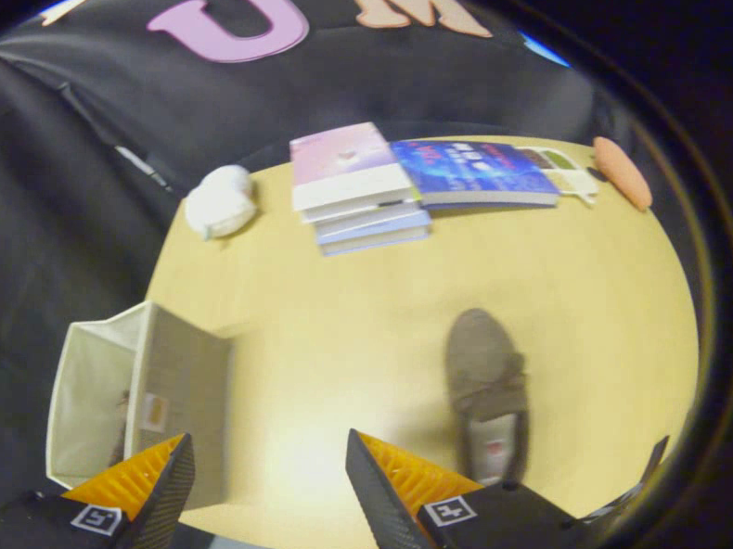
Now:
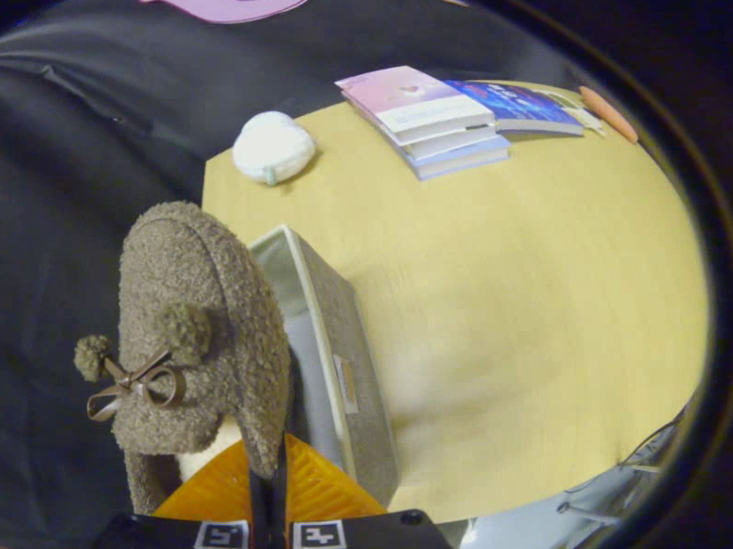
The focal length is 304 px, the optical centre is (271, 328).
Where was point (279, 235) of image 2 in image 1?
[148, 304]
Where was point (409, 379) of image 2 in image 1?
[253, 420]
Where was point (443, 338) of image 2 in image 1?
[285, 396]
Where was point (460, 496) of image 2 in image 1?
[272, 527]
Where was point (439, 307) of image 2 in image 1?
[290, 370]
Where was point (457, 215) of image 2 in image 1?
[342, 291]
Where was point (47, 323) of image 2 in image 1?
[21, 320]
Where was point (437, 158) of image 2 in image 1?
[342, 236]
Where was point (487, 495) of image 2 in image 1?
[295, 535]
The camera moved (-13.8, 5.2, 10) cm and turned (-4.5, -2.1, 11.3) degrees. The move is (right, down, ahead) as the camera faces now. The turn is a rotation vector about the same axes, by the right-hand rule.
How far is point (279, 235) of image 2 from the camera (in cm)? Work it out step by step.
In image 1: (148, 304)
Lens distortion: too large to triangulate
Estimated depth ≈ 22.1 cm
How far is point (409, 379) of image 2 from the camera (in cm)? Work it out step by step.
In image 1: (253, 420)
Lens distortion: too large to triangulate
Estimated depth ≈ 30.2 cm
